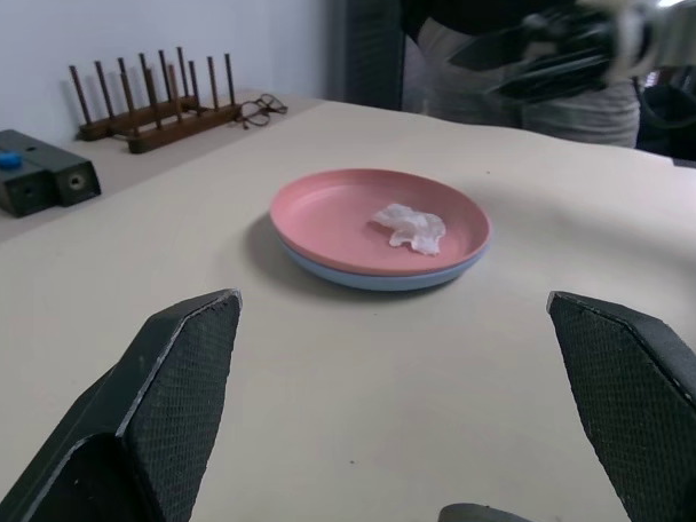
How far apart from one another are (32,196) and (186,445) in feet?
1.553

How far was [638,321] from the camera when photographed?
0.074 meters

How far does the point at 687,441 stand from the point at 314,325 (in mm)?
251

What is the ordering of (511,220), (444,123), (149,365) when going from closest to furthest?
(149,365) → (511,220) → (444,123)

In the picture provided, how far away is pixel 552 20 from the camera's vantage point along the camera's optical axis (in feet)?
1.072

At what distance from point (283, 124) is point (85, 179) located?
322 millimetres

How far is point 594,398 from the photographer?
0.270 feet

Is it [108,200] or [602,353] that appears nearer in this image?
[602,353]

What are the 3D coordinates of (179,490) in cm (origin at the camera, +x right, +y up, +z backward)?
(-2.6, -3.5, -6.8)

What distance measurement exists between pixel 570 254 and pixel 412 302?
16.1 cm

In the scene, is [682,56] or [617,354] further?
[682,56]

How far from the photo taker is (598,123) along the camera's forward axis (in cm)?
78.6

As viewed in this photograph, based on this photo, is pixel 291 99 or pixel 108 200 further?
pixel 291 99

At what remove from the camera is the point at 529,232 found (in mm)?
414

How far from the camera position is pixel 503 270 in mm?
361

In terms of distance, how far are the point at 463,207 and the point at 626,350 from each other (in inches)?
13.81

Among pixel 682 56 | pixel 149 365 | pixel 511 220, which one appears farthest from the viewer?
pixel 511 220

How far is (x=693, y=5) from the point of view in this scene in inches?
12.33

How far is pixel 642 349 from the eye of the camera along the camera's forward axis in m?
0.069

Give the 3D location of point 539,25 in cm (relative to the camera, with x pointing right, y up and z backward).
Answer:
(14.2, 17.5, -32.6)

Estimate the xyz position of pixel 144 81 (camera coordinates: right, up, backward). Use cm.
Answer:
(-30.3, 26.8, -66.6)

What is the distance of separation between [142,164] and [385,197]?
0.316 meters

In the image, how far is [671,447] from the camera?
0.062 m
